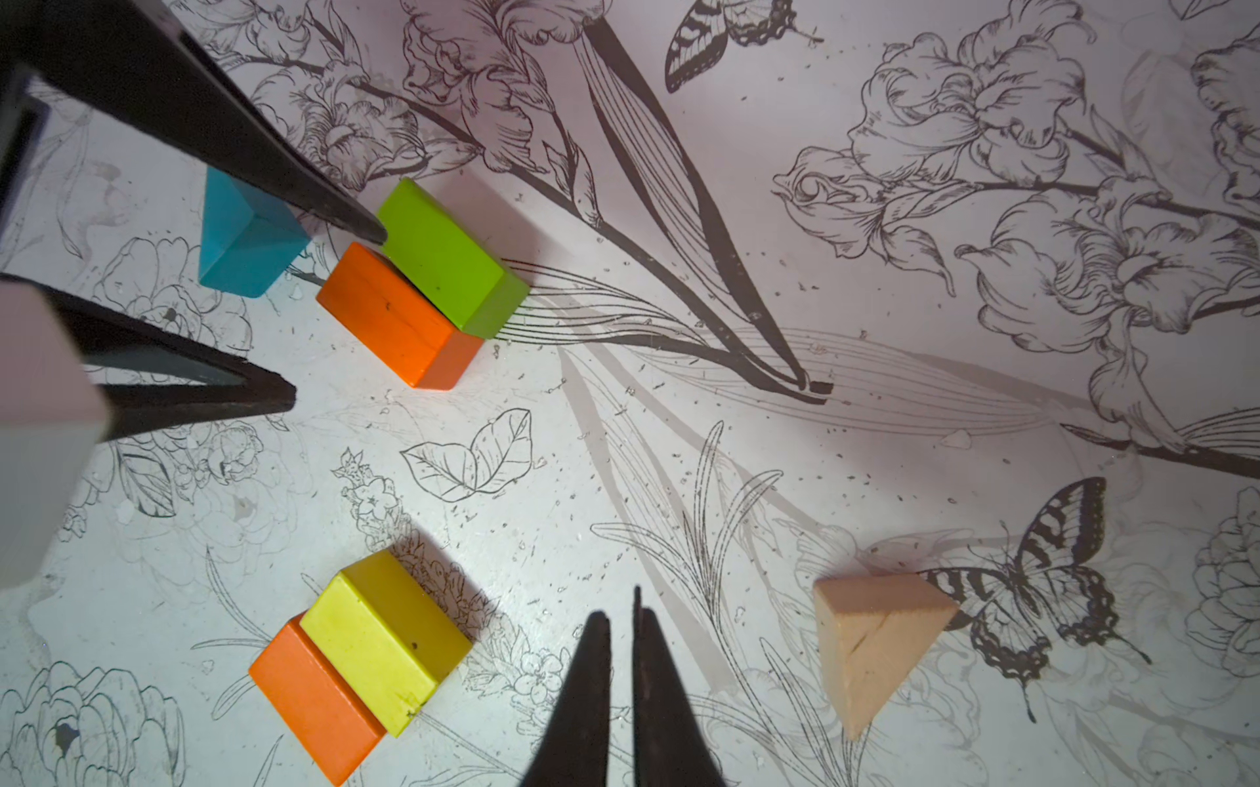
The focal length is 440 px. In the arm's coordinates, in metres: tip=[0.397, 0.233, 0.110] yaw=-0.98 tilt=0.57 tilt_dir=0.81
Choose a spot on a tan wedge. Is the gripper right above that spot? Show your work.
Tan wedge: at (880, 648)
Where the gripper would land: (652, 531)
Offset right in the image ≈ 0.081 m
Offset up in the image ≈ -0.028 m
Image right, in the arm's axes = (cos(yaw), sin(yaw)) = (cos(-0.98), sin(-0.98)) = (0.557, -0.830)
Image up, in the arm's axes = (-sin(yaw), cos(yaw)) = (0.830, 0.557)
Move = offset right × image right + offset up × image up = 0.081 × (0.557, -0.830) + (-0.028) × (0.830, 0.557) = (0.022, -0.083) m
New position = tip + move = (0.397, 0.233) + (0.022, -0.083) = (0.419, 0.150) m
Length of the move = √(0.022² + (-0.083)²) = 0.086 m
Lined up (within 0.02 m)? 0.086 ≥ 0.02, so no
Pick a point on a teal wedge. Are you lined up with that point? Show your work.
Teal wedge: at (245, 239)
Where the gripper would land: (652, 531)
Offset right in the image ≈ -0.182 m
Offset up in the image ≈ 0.120 m
Image right, in the arm's axes = (cos(yaw), sin(yaw)) = (cos(-0.98), sin(-0.98)) = (0.557, -0.830)
Image up, in the arm's axes = (-sin(yaw), cos(yaw)) = (0.830, 0.557)
Move = offset right × image right + offset up × image up = -0.182 × (0.557, -0.830) + 0.120 × (0.830, 0.557) = (-0.002, 0.218) m
New position = tip + move = (0.397, 0.233) + (-0.002, 0.218) = (0.395, 0.451) m
Length of the move = √((-0.002)² + 0.218²) = 0.218 m
Lined up (within 0.02 m)? 0.218 ≥ 0.02, so no
